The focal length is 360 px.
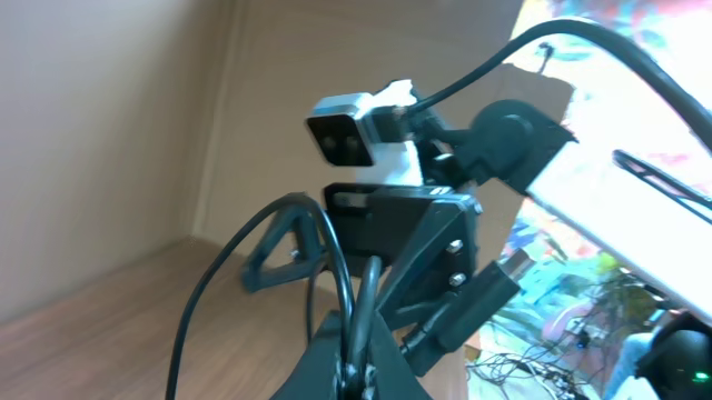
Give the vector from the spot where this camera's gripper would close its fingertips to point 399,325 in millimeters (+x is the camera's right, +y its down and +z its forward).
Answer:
(23, 29, 86)

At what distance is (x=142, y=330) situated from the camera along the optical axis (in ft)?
2.167

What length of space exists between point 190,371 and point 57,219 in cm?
35.8

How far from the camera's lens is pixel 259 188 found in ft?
3.159

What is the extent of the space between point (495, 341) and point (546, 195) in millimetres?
2619

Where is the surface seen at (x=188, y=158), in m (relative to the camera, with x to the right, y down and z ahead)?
(-0.427, -0.108, 0.912)

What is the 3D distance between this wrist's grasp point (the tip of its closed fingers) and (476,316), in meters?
0.102

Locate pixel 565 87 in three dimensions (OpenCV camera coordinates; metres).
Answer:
(0.434, -0.236, 0.742)

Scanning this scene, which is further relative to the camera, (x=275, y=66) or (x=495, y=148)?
(x=275, y=66)

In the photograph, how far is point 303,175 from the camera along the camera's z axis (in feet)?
3.031

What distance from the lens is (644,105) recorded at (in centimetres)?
206.6

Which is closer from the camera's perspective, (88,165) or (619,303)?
(88,165)

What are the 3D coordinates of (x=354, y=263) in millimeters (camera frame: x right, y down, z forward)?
(-2, 46, 262)

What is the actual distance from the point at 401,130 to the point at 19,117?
23.69 inches

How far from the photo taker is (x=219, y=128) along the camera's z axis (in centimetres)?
95.1

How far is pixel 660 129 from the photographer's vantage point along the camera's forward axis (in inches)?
81.49

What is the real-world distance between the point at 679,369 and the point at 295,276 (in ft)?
1.035

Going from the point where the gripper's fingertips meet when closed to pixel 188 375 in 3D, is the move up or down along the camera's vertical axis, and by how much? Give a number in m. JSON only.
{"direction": "down", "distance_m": 0.259}

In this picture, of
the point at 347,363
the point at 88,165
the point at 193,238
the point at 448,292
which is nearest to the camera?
the point at 347,363

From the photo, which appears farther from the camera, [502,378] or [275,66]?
[502,378]

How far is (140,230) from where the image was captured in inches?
33.08

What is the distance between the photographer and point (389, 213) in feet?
0.768

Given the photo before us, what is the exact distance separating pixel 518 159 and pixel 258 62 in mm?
782

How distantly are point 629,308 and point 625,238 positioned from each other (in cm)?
261.2

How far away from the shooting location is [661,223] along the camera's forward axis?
0.830ft

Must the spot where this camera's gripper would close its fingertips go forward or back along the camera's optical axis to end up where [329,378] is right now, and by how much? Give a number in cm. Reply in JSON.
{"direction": "back", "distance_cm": 3.5}

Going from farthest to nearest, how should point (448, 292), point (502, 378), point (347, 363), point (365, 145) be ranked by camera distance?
point (502, 378)
point (365, 145)
point (448, 292)
point (347, 363)
